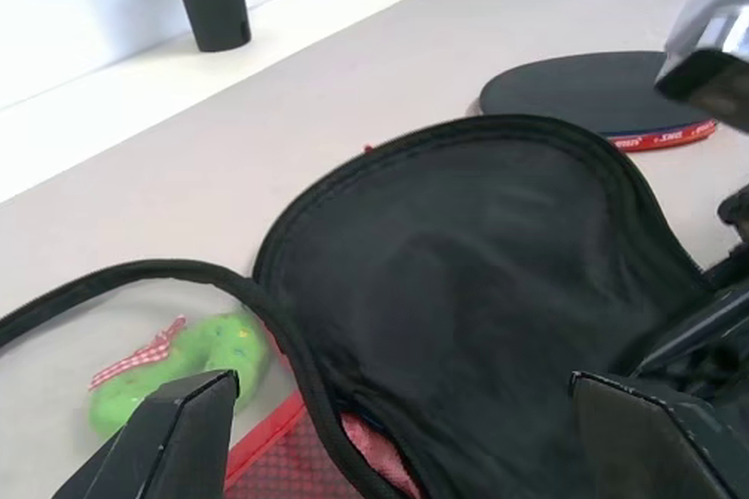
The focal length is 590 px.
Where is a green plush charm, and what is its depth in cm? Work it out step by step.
Position in the image: (231, 340)
Opposite edges: (90, 388), (270, 352)
Apparent size = √((270 − 90)² + (388 − 352)²) = 184 px
Real size ≈ 7.5 cm
Distance = focal length × real size ÷ apparent size = 590 × 7.5 ÷ 184 = 24.0 cm
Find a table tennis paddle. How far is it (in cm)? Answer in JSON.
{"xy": [538, 88], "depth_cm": 40.6}
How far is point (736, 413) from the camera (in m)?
0.19
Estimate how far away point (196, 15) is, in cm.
59.4
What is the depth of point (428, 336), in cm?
23.3
